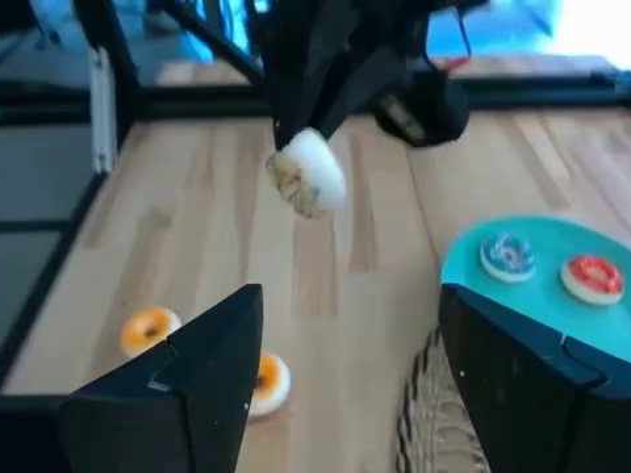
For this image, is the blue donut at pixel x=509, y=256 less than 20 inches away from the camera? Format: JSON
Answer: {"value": true}
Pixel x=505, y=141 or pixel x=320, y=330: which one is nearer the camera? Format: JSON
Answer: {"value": "pixel x=320, y=330"}
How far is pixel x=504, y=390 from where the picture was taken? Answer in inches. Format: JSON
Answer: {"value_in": 3.1}
